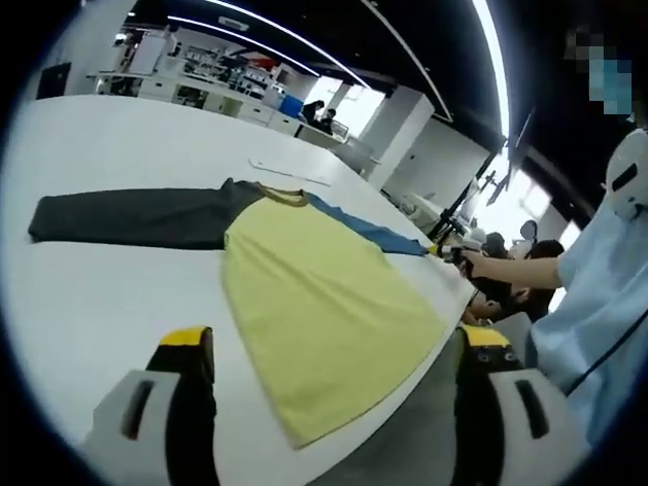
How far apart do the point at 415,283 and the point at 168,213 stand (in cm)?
50.3

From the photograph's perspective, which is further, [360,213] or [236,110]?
[236,110]

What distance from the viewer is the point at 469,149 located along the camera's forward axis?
148.54 inches

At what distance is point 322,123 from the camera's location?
9.401 feet

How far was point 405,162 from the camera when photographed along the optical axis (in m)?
4.799

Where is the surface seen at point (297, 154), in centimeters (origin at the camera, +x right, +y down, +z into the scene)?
(-11.2, -35.9, 83.5)

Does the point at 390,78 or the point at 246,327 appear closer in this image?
the point at 246,327

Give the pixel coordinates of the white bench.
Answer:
(107,296)

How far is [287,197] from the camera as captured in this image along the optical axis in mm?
467

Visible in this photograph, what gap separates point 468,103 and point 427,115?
1168 millimetres

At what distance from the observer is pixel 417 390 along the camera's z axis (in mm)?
219

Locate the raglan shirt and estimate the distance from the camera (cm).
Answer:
(322,296), 28.6 cm

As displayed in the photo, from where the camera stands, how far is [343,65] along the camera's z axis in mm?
4084

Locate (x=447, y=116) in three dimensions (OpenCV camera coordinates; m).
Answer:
(2.832, -2.914, 3.793)

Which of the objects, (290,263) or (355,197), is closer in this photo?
(290,263)

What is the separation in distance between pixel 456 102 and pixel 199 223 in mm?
4831

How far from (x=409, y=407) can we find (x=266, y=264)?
0.856ft

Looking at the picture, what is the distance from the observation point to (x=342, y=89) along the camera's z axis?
532.7 centimetres

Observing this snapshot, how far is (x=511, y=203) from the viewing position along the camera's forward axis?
3123mm
